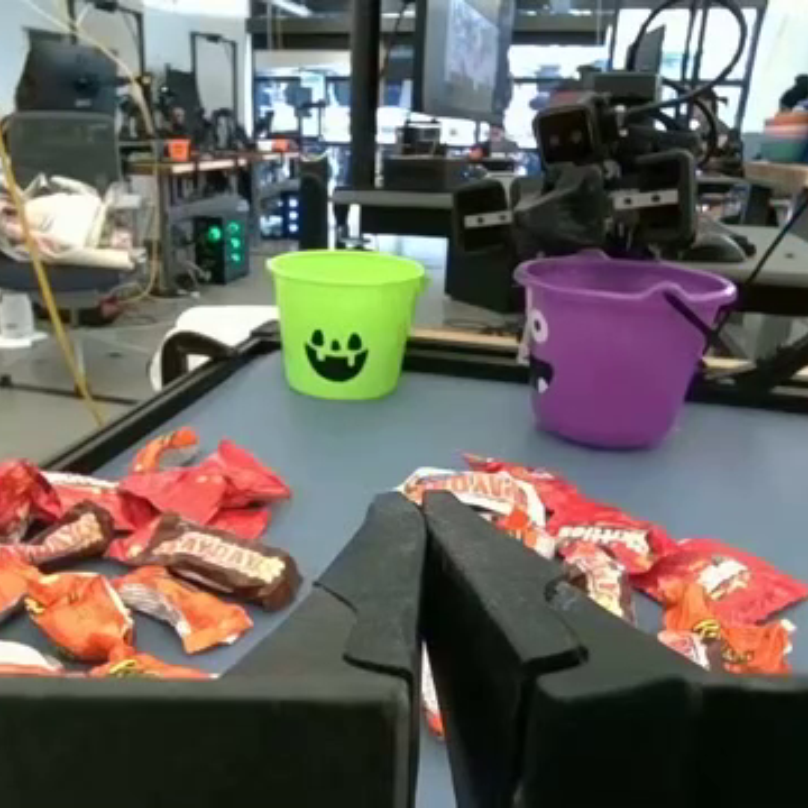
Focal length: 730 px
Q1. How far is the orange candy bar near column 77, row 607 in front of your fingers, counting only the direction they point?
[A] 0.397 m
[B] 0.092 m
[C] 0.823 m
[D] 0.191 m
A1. D

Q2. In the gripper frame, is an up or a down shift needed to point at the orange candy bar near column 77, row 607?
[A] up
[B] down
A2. B

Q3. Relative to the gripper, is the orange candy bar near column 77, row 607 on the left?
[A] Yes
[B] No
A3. A

